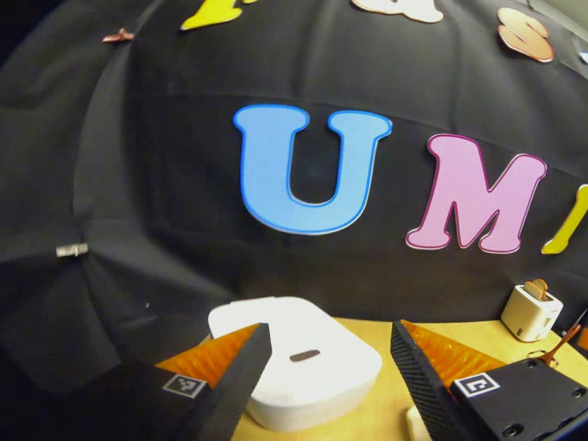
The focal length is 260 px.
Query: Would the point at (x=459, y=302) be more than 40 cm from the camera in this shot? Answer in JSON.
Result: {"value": true}
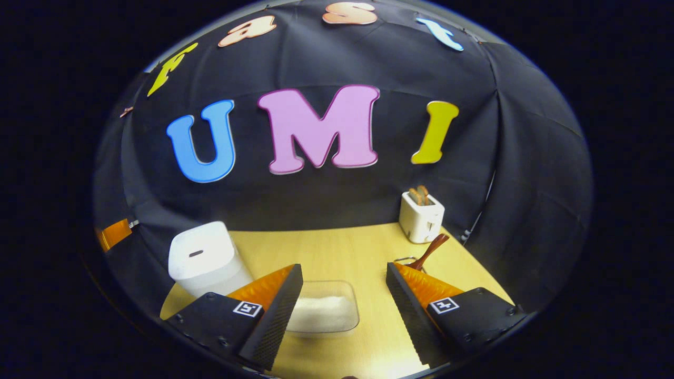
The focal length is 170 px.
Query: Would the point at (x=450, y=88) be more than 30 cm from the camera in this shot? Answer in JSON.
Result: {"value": true}
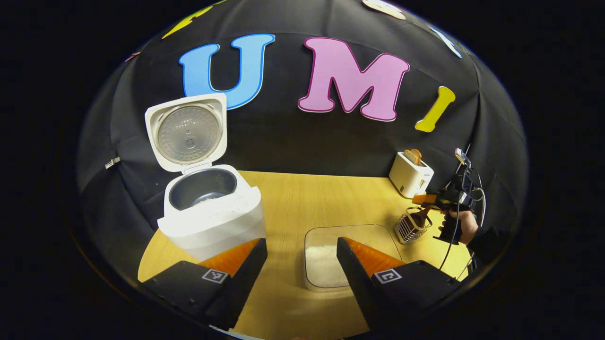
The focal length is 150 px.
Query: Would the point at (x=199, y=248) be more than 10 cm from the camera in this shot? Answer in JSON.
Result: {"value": true}
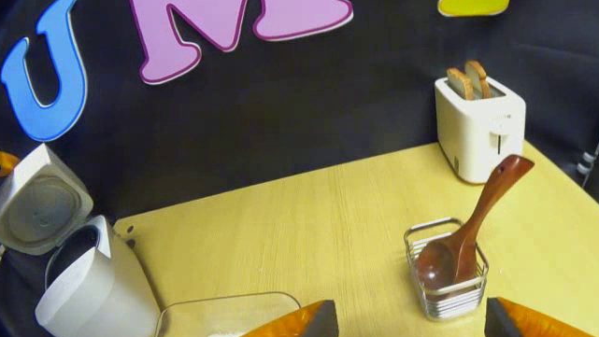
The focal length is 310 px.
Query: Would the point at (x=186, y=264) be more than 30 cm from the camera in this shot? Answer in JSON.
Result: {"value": true}
